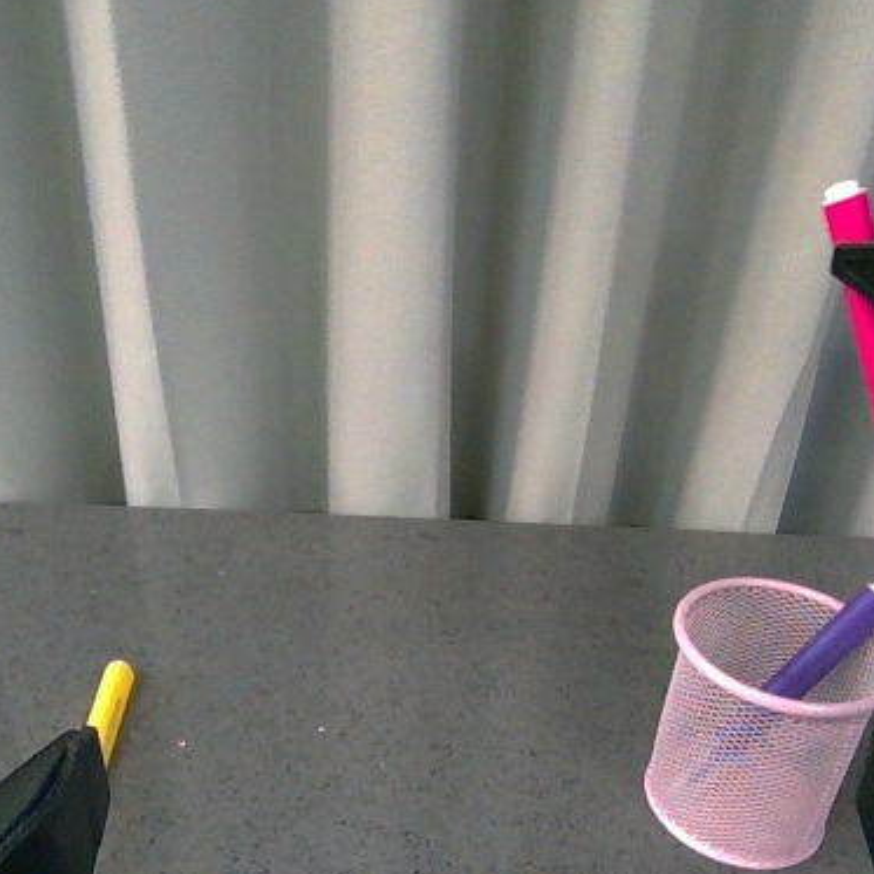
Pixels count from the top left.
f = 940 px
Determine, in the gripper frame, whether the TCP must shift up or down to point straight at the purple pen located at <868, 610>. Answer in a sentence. In the tool frame, pointing straight at the purple pen located at <868, 610> requires the gripper to move down.
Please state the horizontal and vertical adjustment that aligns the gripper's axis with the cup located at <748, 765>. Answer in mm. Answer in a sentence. In the tool frame, pointing the fingers straight at the cup located at <748, 765> calls for a shift of 139 mm to the right and 190 mm down.
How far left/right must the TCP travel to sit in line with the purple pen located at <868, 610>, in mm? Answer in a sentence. The left-right offset of the purple pen located at <868, 610> with respect to the end effector is 189 mm to the right.
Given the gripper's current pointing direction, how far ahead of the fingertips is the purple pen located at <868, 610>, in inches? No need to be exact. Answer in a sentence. Along the tool axis, the purple pen located at <868, 610> sits beyond the tool tip by 10 in.
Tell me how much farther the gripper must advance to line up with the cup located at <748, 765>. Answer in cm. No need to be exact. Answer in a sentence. Measured along the approach axis, the fingertips are short of the cup located at <748, 765> by 21 cm.
